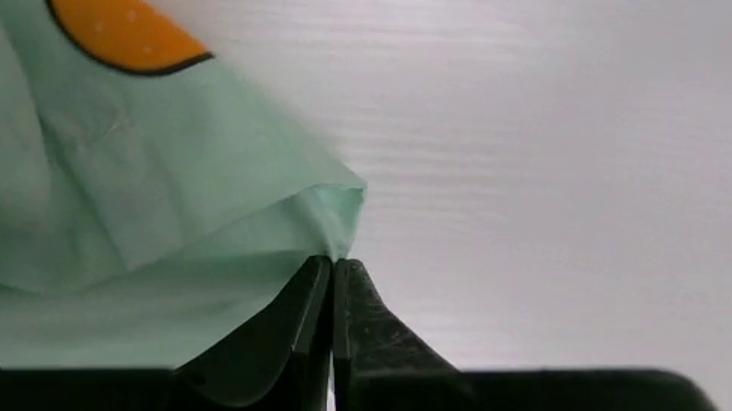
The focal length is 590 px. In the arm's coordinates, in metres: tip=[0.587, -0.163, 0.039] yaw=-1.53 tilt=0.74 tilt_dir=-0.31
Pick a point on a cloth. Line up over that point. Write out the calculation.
Cloth: at (91, 199)
Where the gripper would land: (323, 258)
Error right in the picture ≈ -0.056 m
Error up in the picture ≈ 0.020 m
Picture right, in the arm's axes = (cos(yaw), sin(yaw)) = (cos(-1.53), sin(-1.53)) = (0.041, -0.999)
Picture up, in the arm's axes = (-sin(yaw), cos(yaw)) = (0.999, 0.041)
Move = error right * picture right + error up * picture up = -0.056 * (0.041, -0.999) + 0.020 * (0.999, 0.041) = (0.018, 0.057) m
Goal = tip + move = (0.587, -0.163) + (0.018, 0.057) = (0.605, -0.106) m
Length of the move = sqrt(0.018^2 + 0.057^2) = 0.060 m
Lined up already (within 0.02 m)? 0.060 >= 0.02, so no
